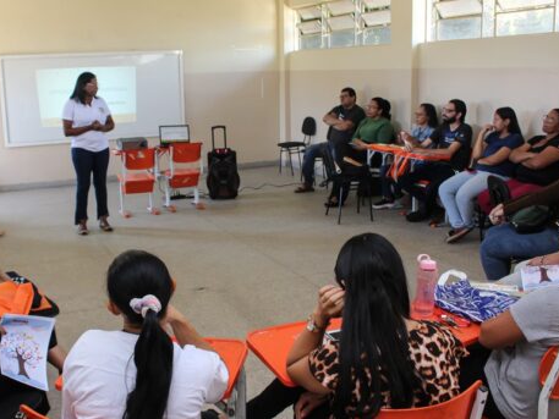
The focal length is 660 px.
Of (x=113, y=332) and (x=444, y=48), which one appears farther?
(x=444, y=48)

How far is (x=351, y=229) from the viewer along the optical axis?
5952mm

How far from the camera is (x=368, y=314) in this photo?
161cm

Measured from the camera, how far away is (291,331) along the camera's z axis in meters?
2.17

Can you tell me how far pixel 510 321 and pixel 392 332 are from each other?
573mm

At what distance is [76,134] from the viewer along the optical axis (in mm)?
5478

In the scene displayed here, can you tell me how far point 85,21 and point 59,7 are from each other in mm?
336

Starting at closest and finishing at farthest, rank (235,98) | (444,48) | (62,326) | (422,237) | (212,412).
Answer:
1. (212,412)
2. (62,326)
3. (422,237)
4. (444,48)
5. (235,98)

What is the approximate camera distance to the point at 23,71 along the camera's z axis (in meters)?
7.78

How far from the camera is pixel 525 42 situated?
5873 mm

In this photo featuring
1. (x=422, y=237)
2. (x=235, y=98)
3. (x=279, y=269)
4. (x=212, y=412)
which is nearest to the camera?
(x=212, y=412)

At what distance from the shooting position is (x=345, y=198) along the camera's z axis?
6.81 metres

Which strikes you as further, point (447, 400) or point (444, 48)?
point (444, 48)

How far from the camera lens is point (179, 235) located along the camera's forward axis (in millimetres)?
5770

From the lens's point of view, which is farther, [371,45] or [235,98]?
[235,98]

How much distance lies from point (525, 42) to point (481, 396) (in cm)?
483

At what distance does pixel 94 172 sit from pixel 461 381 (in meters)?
4.20

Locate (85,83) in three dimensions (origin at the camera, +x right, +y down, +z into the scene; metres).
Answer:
(-1.62, -1.05, 5.43)

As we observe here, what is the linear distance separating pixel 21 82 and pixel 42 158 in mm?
969

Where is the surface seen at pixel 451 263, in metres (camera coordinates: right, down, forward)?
(1.25, 0.39, 4.92)

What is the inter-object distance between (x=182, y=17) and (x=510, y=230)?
19.4ft

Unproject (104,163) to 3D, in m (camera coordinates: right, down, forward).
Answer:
(-1.52, -0.40, 5.69)

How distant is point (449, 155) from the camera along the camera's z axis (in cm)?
603
